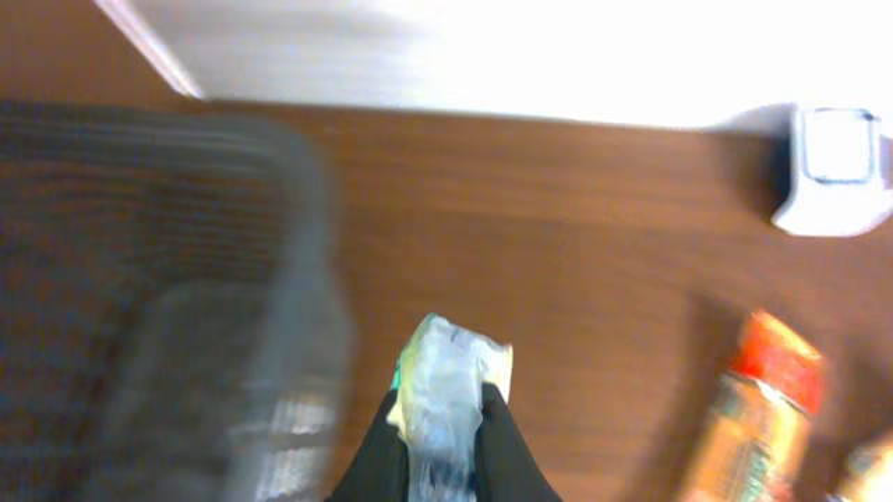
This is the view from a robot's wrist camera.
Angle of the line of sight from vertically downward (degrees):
24
